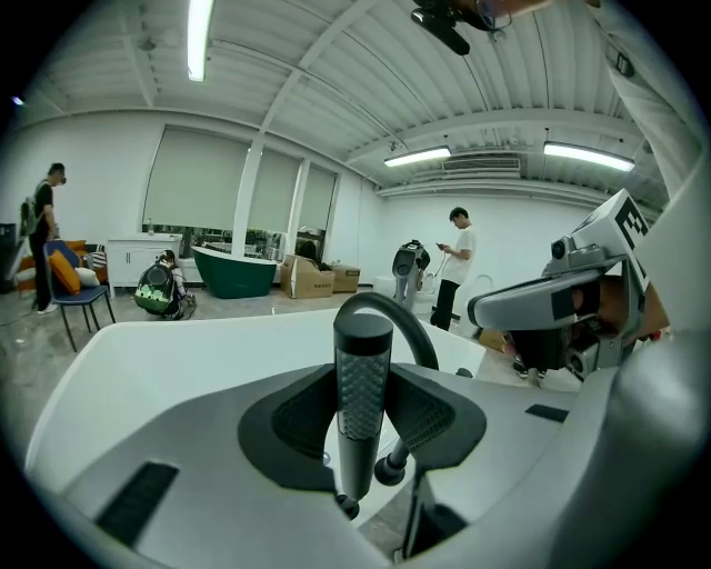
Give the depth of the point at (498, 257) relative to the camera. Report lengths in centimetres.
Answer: Depth: 242.3 cm.
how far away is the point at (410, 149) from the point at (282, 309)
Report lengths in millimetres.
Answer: ~3239 mm
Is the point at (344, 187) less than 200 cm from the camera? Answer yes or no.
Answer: No
